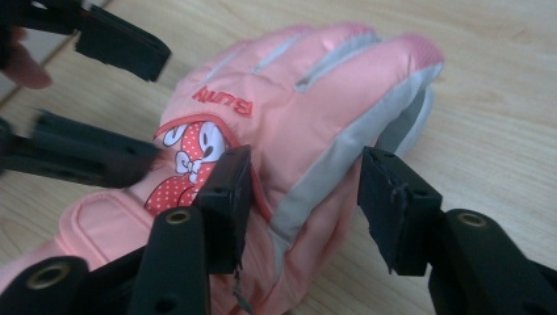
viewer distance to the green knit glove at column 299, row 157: not in view
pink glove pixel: column 296, row 104
